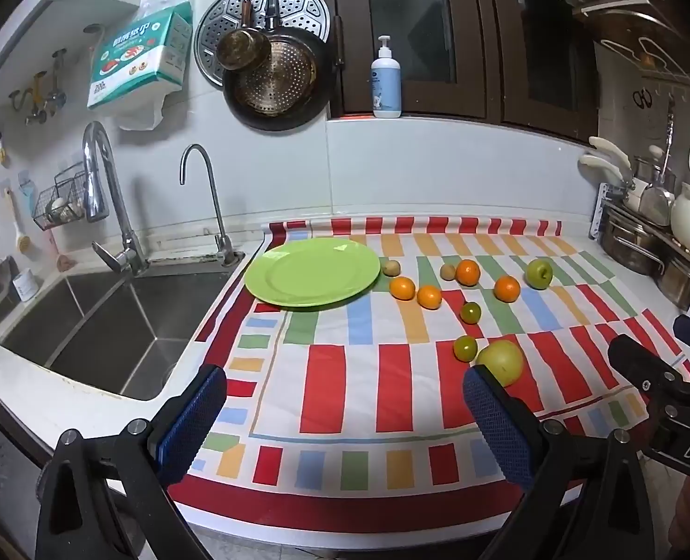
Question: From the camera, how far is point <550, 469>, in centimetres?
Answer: Point <550, 469> sits about 4 centimetres away.

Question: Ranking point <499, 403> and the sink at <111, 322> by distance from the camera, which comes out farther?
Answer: It's the sink at <111, 322>.

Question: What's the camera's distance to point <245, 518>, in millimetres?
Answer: About 158 millimetres from the camera.

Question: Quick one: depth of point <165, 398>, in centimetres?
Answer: Close to 26 centimetres.

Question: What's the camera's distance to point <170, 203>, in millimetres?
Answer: 605 millimetres, roughly.

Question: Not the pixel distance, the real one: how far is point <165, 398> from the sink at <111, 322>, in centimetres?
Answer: Close to 43 centimetres.

